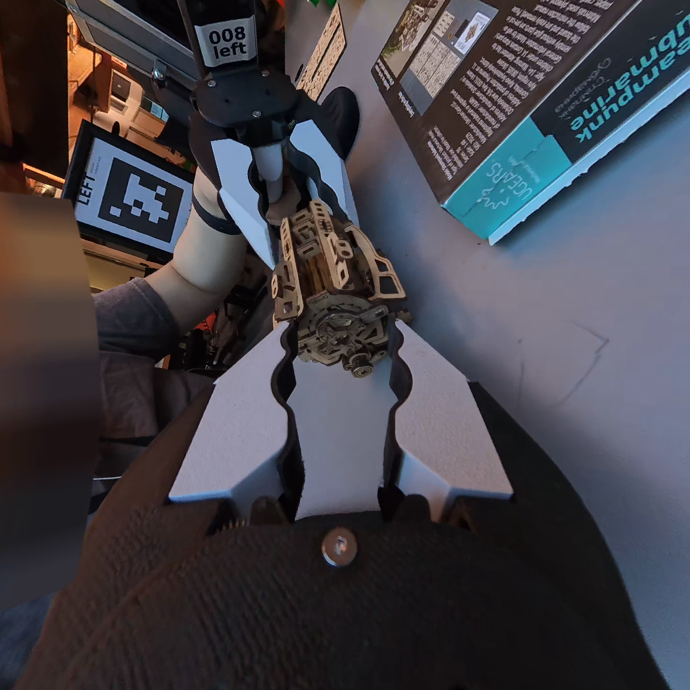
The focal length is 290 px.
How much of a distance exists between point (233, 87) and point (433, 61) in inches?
5.63

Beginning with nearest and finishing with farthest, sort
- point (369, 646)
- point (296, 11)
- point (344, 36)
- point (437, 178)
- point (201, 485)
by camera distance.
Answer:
point (369, 646) < point (201, 485) < point (437, 178) < point (344, 36) < point (296, 11)

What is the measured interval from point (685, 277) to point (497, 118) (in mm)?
85

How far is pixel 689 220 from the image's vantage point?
0.305 feet

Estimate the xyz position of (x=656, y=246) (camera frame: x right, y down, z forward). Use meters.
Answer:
(0.105, -0.033, 0.098)

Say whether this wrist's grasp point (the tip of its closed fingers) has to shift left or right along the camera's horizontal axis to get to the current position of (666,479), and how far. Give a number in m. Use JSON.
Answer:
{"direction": "right", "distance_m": 0.096}

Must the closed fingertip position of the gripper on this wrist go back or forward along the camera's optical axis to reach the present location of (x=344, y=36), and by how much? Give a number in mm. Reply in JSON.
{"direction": "forward", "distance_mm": 248}

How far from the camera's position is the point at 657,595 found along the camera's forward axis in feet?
0.267

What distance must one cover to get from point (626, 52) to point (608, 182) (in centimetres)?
3.9

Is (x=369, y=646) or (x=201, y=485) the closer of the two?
(x=369, y=646)

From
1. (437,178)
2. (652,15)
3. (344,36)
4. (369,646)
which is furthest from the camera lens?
(344,36)

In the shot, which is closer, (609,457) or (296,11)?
(609,457)

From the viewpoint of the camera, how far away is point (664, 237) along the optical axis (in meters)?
0.097

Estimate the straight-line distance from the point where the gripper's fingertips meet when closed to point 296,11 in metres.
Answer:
1.177

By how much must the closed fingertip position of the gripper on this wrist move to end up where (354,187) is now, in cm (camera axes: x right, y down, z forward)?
(1.1, -14.2, 13.2)

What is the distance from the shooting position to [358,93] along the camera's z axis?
324mm

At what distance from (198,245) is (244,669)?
1.379ft

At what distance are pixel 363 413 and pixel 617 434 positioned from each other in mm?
131

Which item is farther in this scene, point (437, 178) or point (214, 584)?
point (437, 178)

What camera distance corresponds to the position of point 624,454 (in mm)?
93

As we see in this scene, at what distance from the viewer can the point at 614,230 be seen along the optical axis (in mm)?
108

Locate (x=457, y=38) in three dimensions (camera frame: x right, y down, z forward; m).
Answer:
(0.057, -0.154, 0.146)

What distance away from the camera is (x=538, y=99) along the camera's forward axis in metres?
0.101

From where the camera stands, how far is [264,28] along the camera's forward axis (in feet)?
3.186

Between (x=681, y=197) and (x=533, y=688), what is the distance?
0.459ft

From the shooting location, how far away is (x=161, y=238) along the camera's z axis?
2.483 feet

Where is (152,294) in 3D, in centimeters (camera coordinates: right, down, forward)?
(-27.3, -7.2, 41.1)
